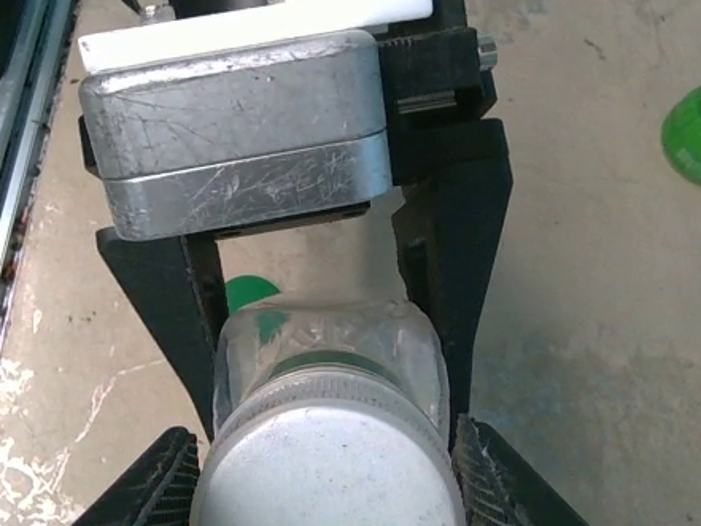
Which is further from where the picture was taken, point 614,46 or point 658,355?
point 614,46

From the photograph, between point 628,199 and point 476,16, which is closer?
point 628,199

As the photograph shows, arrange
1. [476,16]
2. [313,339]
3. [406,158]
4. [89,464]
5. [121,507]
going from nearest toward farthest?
[121,507], [313,339], [406,158], [89,464], [476,16]

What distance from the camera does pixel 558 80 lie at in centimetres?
45.2

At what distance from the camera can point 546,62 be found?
0.456 metres

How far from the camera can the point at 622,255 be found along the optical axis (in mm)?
403

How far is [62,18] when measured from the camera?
38.7cm

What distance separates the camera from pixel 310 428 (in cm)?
8.2

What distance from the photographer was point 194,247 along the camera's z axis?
0.155 m

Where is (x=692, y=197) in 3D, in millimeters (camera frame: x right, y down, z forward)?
(233, -45, 434)

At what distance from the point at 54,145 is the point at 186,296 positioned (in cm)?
25.4

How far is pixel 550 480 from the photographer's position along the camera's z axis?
13.25 inches

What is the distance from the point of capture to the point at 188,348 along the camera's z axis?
15.0 centimetres

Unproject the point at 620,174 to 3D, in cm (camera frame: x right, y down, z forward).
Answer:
(18.3, -6.1, 42.9)

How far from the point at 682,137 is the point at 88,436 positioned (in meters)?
0.408

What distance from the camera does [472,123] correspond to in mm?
149

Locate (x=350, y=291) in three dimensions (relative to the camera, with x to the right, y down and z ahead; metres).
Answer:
(0.000, 0.016, 0.353)

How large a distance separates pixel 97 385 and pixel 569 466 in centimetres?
25.0

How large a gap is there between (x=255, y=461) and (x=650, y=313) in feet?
1.197

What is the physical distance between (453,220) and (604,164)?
1.046ft

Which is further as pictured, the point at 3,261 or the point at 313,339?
the point at 3,261

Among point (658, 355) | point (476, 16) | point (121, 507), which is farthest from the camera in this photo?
point (476, 16)

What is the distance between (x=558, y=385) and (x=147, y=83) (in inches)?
12.03
